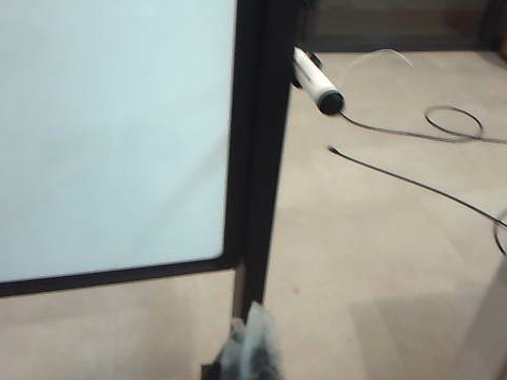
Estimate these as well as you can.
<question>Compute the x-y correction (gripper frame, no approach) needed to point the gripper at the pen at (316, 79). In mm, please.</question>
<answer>19 right, then 30 down</answer>
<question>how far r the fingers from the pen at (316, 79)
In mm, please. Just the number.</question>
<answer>203</answer>
